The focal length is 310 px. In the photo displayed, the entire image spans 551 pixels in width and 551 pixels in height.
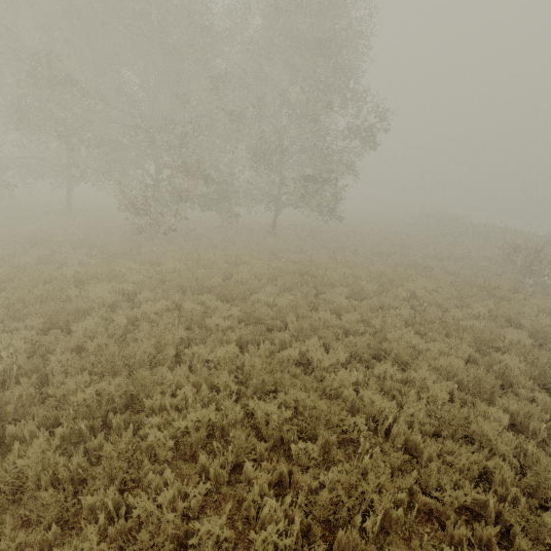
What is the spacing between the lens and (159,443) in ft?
13.9

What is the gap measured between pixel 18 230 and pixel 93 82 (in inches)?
325

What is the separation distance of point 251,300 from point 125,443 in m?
5.69

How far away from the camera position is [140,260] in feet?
38.4

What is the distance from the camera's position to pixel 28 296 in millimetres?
7900

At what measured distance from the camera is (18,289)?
8.35 metres

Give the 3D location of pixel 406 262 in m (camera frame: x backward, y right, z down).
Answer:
(-15.60, 6.58, -0.65)

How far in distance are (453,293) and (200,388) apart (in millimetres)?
9754

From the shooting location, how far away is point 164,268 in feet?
37.8

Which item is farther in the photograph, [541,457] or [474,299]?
[474,299]

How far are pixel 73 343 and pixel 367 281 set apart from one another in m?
9.58

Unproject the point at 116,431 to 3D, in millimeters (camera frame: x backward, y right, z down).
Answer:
(-4691, -2386, 2347)

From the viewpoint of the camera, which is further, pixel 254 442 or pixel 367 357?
pixel 367 357

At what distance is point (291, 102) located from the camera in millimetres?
15903

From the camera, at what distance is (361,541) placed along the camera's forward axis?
3.57 metres

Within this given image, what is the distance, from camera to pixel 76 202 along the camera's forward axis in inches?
1051

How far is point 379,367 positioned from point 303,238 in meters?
14.1

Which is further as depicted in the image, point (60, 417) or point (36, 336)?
point (36, 336)

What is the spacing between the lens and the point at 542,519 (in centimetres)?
362

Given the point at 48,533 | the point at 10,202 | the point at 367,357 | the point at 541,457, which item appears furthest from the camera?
the point at 10,202

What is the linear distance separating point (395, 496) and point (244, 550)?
1.87 m

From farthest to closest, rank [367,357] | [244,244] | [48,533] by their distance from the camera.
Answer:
[244,244] > [367,357] > [48,533]

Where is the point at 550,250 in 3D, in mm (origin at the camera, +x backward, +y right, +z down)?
(-17315, 15349, -1376)
